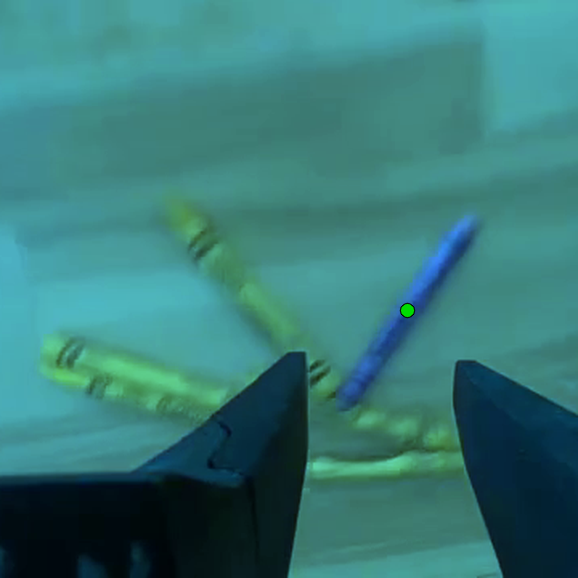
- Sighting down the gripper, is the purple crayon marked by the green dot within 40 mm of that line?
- yes
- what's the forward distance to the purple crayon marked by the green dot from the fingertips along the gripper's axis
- 82 mm
